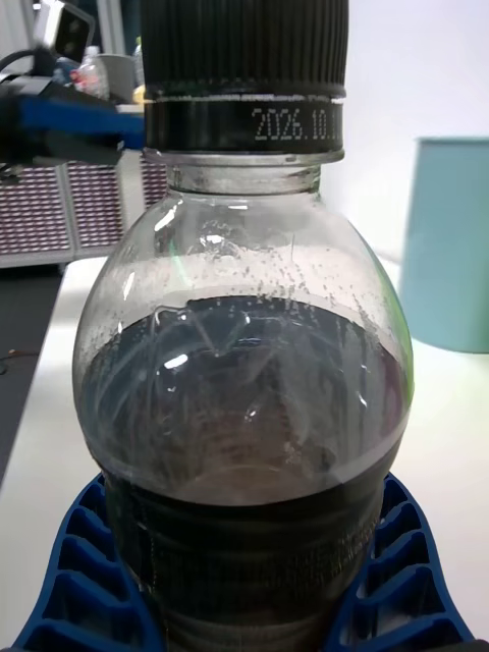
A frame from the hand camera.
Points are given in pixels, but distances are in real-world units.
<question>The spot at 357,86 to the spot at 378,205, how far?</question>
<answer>0.236 m</answer>
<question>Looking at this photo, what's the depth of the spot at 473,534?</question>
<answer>0.247 m</answer>
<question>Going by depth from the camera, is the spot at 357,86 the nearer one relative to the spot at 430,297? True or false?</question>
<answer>false</answer>
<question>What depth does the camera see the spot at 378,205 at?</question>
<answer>0.762 m</answer>
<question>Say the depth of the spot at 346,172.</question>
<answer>0.847 m</answer>
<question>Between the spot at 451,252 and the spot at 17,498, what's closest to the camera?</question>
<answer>the spot at 17,498</answer>
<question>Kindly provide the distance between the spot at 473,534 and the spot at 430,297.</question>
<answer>0.260 m</answer>
